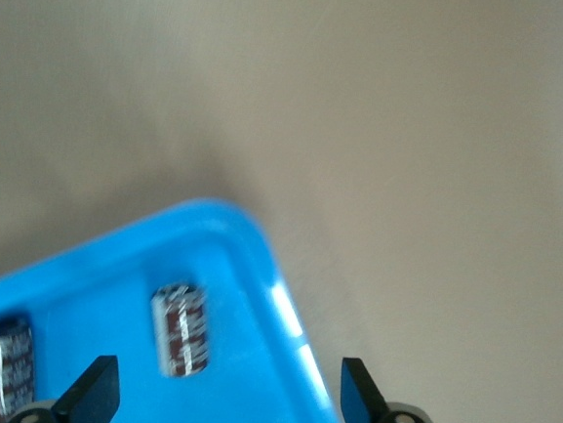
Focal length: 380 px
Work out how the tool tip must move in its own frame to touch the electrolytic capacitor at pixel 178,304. Left 3.2 centimetres, then up 2.0 centimetres, then forward 4.7 centimetres
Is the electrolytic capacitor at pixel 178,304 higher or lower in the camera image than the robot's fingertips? Higher
